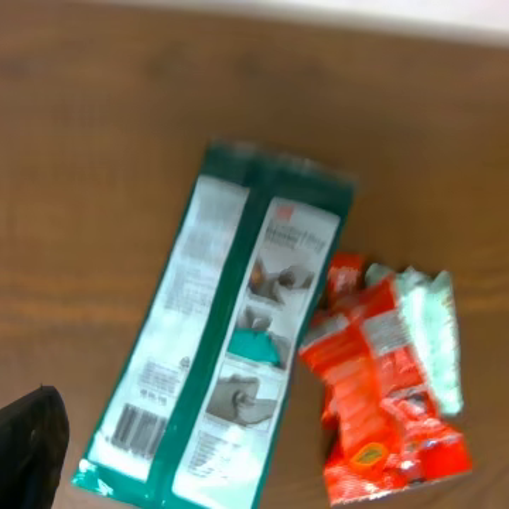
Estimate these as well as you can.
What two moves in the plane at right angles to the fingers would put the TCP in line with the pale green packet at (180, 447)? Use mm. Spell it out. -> eighty-one millimetres to the left and two hundred four millimetres down
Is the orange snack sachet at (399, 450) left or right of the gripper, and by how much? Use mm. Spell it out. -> eighty-seven millimetres to the right
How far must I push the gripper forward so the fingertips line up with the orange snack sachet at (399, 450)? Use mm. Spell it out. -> one hundred ninety-one millimetres
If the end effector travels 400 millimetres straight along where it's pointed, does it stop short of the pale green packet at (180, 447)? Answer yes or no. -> no
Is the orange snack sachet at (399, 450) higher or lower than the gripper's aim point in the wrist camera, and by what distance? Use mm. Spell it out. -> two hundred twenty millimetres down
